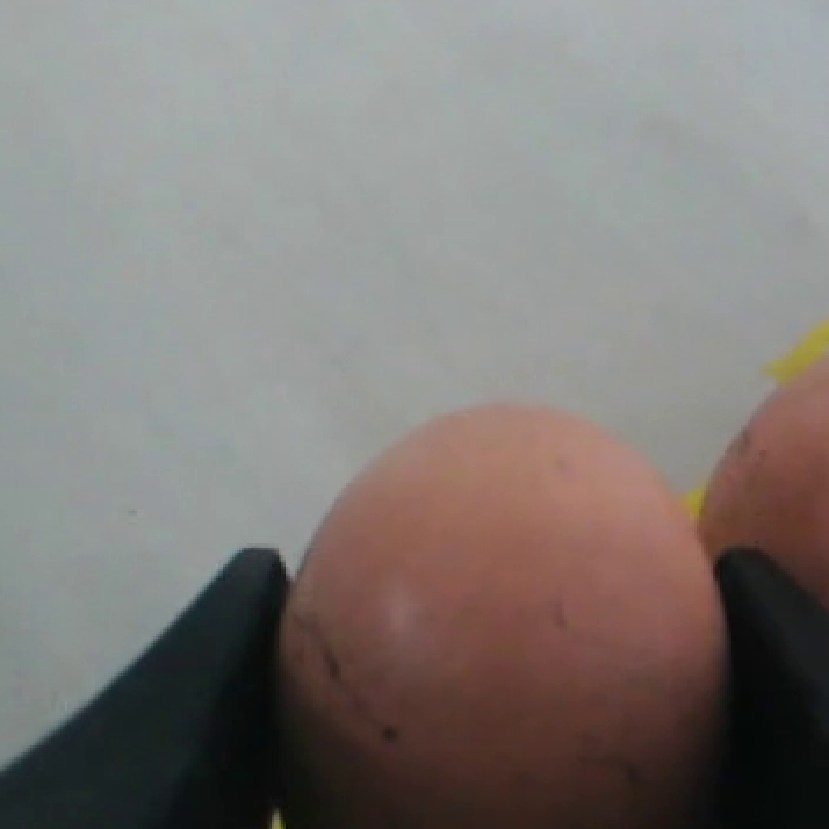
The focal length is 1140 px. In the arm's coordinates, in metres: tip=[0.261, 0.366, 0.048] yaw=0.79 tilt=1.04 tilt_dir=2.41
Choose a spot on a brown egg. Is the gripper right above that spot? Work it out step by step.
Brown egg: at (502, 690)
Where the gripper would land: (505, 631)
Error right in the image ≈ 0.002 m
Error up in the image ≈ -0.018 m
Image right, in the arm's axes = (cos(yaw), sin(yaw)) = (cos(0.79), sin(0.79)) = (0.704, 0.710)
Image up, in the arm's axes = (-sin(yaw), cos(yaw)) = (-0.710, 0.704)
Move = error right · image right + error up · image up = 0.002 · (0.704, 0.710) + (-0.018) · (-0.710, 0.704) = (0.014, -0.011) m
New position = tip + move = (0.261, 0.366) + (0.014, -0.011) = (0.275, 0.355) m
Length of the move = √(0.014² + (-0.011)²) = 0.018 m
Lined up (within 0.02 m)? 0.018 < 0.02, so yes
